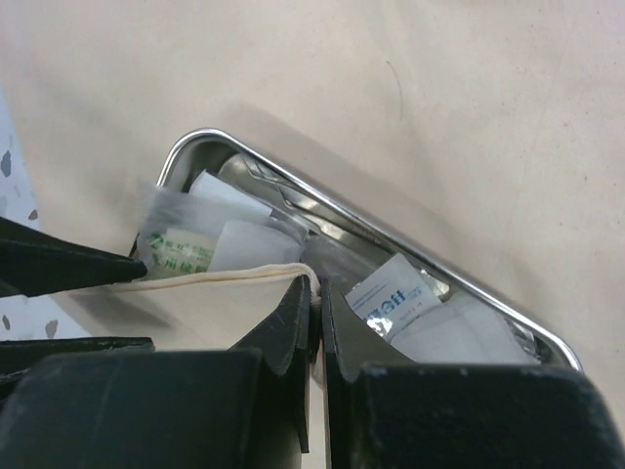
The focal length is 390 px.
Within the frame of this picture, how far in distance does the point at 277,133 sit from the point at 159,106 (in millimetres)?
92

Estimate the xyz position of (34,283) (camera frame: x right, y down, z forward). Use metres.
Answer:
(-0.132, 0.020, 0.176)

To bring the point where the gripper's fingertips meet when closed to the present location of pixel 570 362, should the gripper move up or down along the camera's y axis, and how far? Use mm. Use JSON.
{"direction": "down", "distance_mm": 46}

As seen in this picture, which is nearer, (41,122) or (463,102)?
(463,102)

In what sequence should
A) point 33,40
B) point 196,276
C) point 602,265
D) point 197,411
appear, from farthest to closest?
point 33,40
point 602,265
point 196,276
point 197,411

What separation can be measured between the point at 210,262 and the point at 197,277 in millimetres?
47

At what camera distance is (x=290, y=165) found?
24.2 cm

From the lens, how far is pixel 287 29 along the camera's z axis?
231 millimetres

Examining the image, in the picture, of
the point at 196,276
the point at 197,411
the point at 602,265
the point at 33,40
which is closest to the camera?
the point at 197,411

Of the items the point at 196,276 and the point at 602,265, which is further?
the point at 602,265

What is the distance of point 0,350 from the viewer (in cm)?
13.4

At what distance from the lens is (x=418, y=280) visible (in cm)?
21.2

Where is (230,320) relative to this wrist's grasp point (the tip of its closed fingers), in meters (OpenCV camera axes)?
(-0.040, 0.019, 0.027)

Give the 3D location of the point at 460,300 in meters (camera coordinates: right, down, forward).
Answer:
(0.077, 0.033, 0.210)

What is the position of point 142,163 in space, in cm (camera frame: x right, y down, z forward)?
(-12.9, -5.6, 27.6)

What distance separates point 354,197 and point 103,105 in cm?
20.1

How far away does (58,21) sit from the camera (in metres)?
0.282

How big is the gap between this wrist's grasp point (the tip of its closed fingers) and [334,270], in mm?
74

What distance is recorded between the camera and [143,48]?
26.3 cm

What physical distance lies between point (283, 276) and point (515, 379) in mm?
119

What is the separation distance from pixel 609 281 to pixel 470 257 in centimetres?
7.0

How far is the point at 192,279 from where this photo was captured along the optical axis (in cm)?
16.9

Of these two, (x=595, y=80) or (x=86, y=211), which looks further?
(x=86, y=211)

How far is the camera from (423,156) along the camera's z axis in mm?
217

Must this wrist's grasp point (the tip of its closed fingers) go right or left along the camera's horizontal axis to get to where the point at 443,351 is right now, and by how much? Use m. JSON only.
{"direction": "right", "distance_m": 0.067}

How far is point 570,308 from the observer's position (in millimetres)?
204

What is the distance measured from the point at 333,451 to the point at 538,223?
181mm
